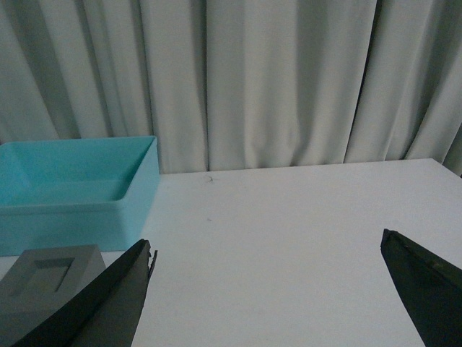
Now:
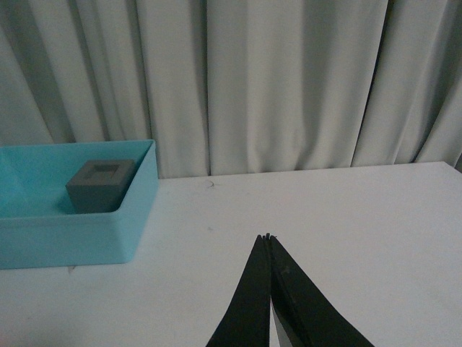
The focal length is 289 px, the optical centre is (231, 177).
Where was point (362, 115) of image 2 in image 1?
[353, 113]
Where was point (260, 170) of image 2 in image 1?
[257, 166]
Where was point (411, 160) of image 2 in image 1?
[401, 157]
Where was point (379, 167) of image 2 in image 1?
[370, 163]
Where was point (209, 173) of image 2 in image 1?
[208, 169]
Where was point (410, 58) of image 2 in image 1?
[398, 60]
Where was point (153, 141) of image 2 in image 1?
[155, 137]
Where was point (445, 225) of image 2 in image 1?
[430, 216]
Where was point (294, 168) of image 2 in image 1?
[290, 164]
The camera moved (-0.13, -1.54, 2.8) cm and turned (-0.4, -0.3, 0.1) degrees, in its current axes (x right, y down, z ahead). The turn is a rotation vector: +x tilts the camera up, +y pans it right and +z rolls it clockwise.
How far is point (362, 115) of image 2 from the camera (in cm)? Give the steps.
Match in image 1: (353, 113)
Lens distortion: small
Corrected for the turn = (353, 113) rotated by (0.4, 0.3, -0.1) degrees = (355, 111)
Disparity in x = 355 - 362 = -7 px, too small to triangulate
Estimated depth ~ 57.5 cm
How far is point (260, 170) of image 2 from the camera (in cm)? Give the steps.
Match in image 1: (257, 166)
Lens distortion: small
Corrected for the turn = (257, 166) rotated by (0.4, 0.3, -0.1) degrees = (259, 164)
Disparity in y = 164 - 170 = -6 px, too small to triangulate
Estimated depth ~ 64.8 cm
